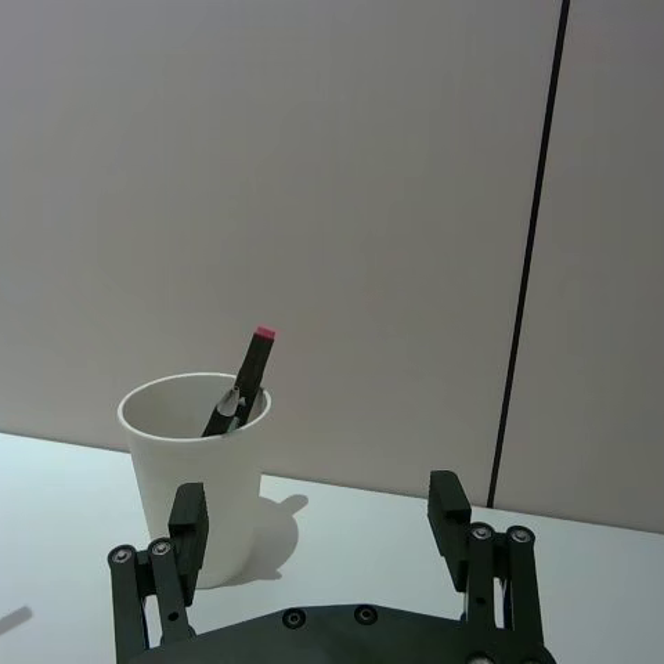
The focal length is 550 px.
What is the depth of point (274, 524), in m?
0.39
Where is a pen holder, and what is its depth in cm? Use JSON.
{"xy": [162, 415], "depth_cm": 34.8}
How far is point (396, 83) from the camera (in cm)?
33.2
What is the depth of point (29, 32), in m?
0.37
